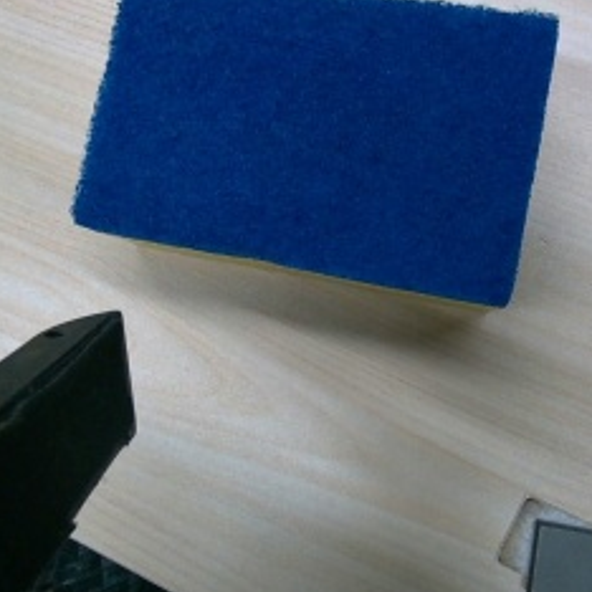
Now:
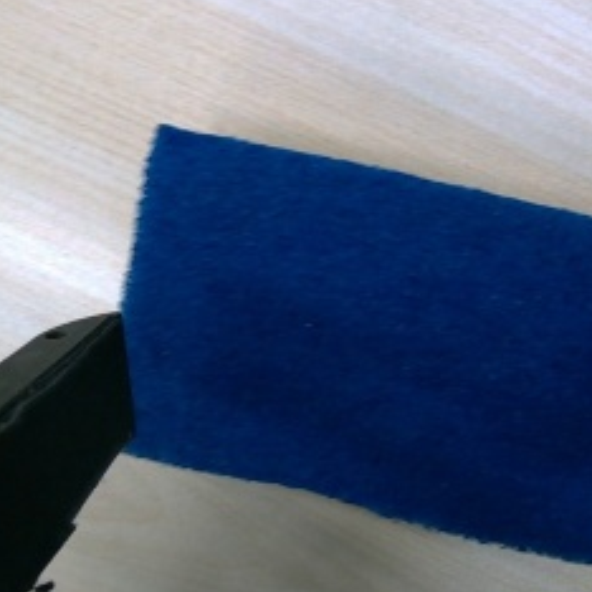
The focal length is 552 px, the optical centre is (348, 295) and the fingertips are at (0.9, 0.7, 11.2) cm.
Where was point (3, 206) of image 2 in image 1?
[22, 93]
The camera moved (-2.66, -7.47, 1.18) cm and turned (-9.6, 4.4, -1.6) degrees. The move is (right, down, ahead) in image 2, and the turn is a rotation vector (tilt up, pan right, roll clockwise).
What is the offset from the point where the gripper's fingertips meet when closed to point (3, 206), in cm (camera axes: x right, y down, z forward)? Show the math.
Same point in image 1: (22, 93)
Lens distortion: small
With the camera's turn undone = (22, 93) rotated by (9.6, -4.4, 1.6) degrees = (-62, -46)
Shift in y = -46 - 206 = -252 px
Pixels from centre = -46 - 295 = -341 px
Depth = (focal length * move down - pixels from centre * move ahead) / shift = (552 * (-7.47) - (-341) * 1.18) / (-252) = (-4123.44 - (-402.38)) / (-252) = -3721.06 / (-252) = 14.8 cm
Right of the camera = (x - centre x) * depth / focal length = (3 - 348) * 14.8 / 552 = -9.2 cm
Down from the camera = (y - centre y) * depth / focal length = (206 - 295) * 14.8 / 552 = -2.4 cm
From the fingertips = (right, down, depth) - fingertips = (-9.2, -2.4, 14.8) - (0.9, 0.7, 11.2) = (-10.1, -3.1, 3.6) cm
Would the fingertips close on that exact spot? no
